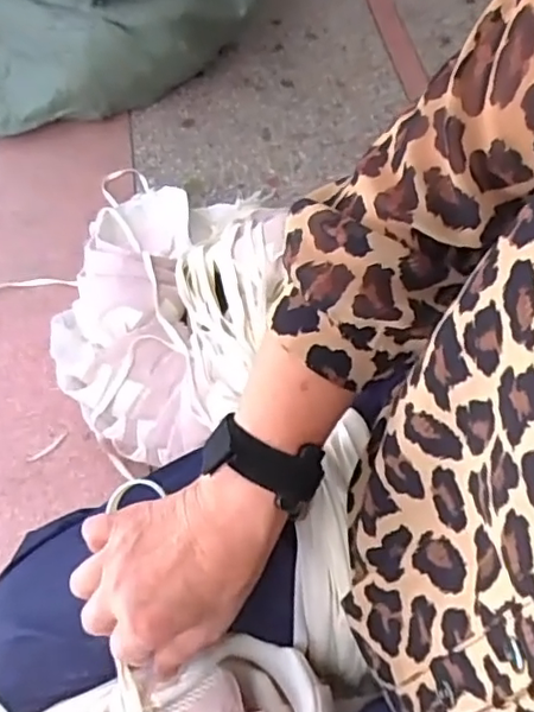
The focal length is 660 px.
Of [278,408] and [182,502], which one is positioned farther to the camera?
[182,502]

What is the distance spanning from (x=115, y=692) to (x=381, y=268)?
0.923 feet

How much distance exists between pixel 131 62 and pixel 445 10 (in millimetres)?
843

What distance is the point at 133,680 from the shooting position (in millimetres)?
403

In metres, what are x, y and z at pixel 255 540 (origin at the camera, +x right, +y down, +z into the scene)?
(-0.006, 0.091, 0.347)

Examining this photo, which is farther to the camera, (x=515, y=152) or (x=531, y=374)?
(x=515, y=152)

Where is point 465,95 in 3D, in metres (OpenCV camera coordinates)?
(0.081, -0.106, 0.261)

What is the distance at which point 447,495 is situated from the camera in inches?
12.36

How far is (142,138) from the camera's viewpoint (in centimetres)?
117.7

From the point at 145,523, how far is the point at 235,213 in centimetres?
80.1

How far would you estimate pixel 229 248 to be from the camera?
92.1 centimetres

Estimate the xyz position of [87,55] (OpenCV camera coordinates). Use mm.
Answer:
(-301, -504, 1051)

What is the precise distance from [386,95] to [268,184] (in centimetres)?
38.5

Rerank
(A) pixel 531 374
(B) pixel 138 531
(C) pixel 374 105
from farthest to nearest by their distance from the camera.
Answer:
(C) pixel 374 105, (B) pixel 138 531, (A) pixel 531 374

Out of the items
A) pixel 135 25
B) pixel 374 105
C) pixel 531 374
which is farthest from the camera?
pixel 374 105

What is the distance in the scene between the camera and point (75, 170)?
44.51 inches

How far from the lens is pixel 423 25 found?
4.785 ft

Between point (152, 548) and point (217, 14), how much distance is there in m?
0.981

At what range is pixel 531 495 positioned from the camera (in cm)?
22.7

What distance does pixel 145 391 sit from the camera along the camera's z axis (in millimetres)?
797

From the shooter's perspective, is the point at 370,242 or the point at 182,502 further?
the point at 182,502

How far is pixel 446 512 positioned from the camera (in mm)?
321

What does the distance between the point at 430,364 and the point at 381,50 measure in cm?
125.1
